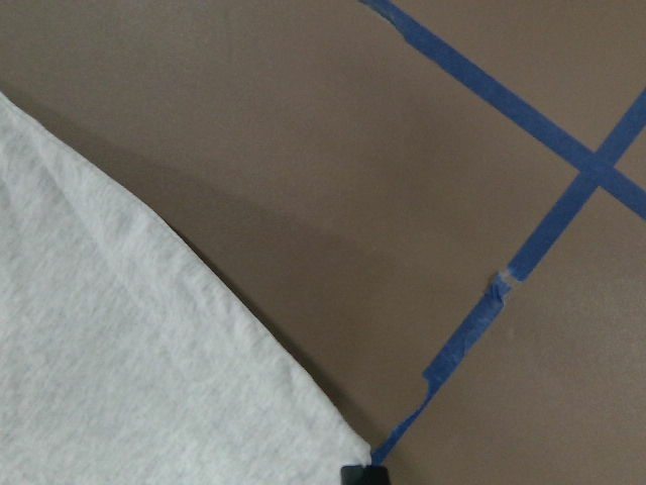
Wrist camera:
1. Could you estimate how far the spot at pixel 341,409 is from the camera? (in cm) Return JSON.
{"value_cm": 21.1}
2. The spot at pixel 341,409 is how far from the spot at pixel 174,180? (in cm) Return JSON.
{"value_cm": 13.0}
3. Estimate the distance from the camera to the spot at pixel 251,110. (in cm) Return JSON.
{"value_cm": 21.5}
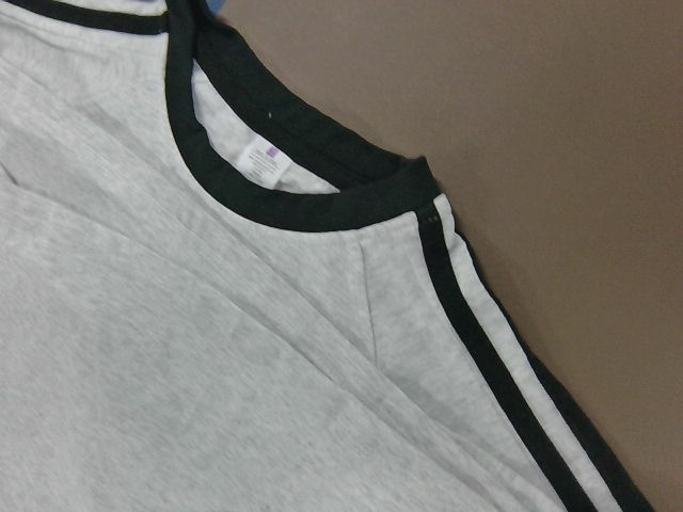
4. Could you estimate how far the spot at pixel 225,447 is from the camera? (in cm) Return JSON.
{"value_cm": 27.0}
5. The spot at pixel 271,139 is how far from the spot at pixel 225,447? (in cm) Return JSON.
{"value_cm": 16.9}
6. Estimate the distance from the camera to the spot at pixel 271,139. (in cm) Return JSON.
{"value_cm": 26.2}
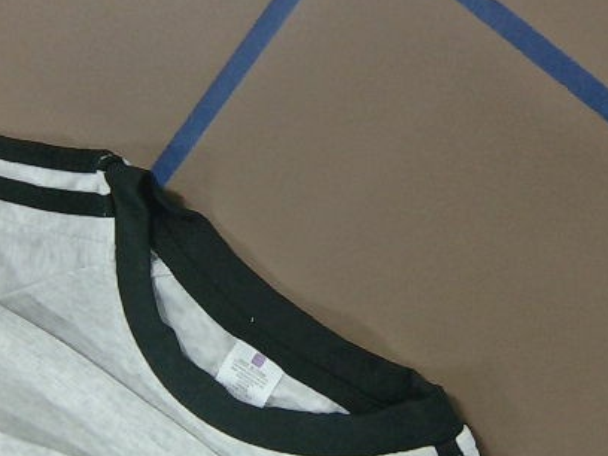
7. Could you estimate how far the spot at pixel 477,347 is from the camera? (in cm) Return JSON.
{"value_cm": 28.6}
8. The spot at pixel 76,413 is how far from the spot at pixel 477,347? (in cm) Return JSON.
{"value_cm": 19.5}
9. Estimate the distance from the camera to the spot at pixel 286,121. (in cm) Return JSON.
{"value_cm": 30.1}
